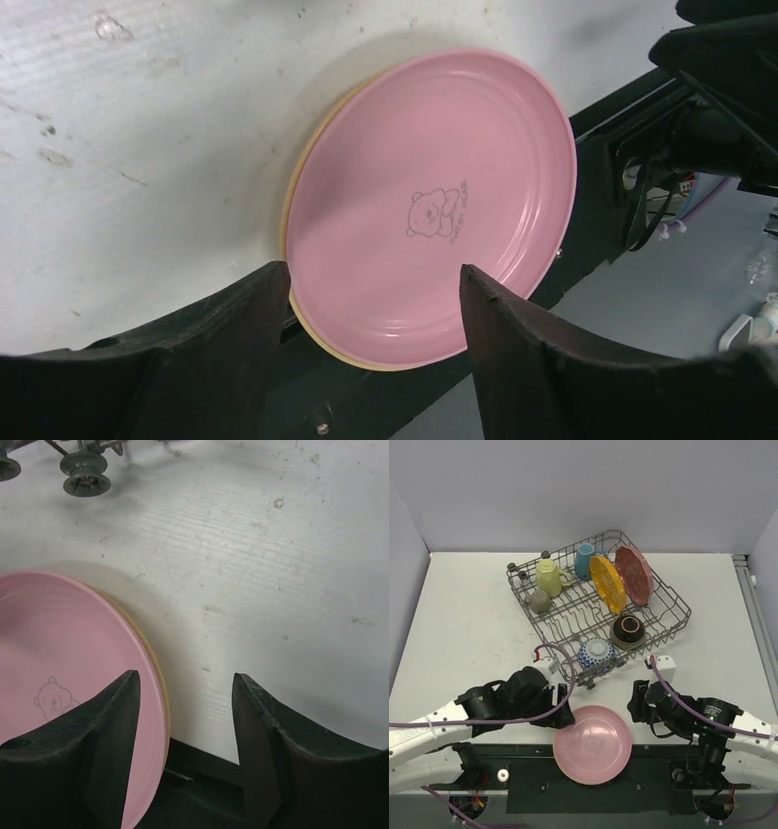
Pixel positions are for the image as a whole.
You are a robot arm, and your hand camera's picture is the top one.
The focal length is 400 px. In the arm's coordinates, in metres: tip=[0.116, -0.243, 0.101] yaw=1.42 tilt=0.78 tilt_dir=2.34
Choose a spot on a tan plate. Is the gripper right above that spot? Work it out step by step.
Tan plate: pixel (292, 221)
Going straight down, the gripper lands at: (309, 222)
Gap right in the image ≈ -0.011 m
Gap up in the image ≈ 0.004 m
Image right, in the arm's axes = (cos(yaw), sin(yaw)) = (cos(1.42), sin(1.42)) = (0.150, 0.989)
Image up, in the arm's axes = (-sin(yaw), cos(yaw)) = (-0.989, 0.150)
Move = gap right × image right + gap up × image up = -0.011 × (0.150, 0.989) + 0.004 × (-0.989, 0.150) = (-0.006, -0.010) m
New position = tip + move = (0.116, -0.243) + (-0.006, -0.010) = (0.110, -0.253) m
Length of the move = √((-0.006)² + (-0.010)²) = 0.012 m
Lined up (within 0.02 m)? 0.012 < 0.02, so yes
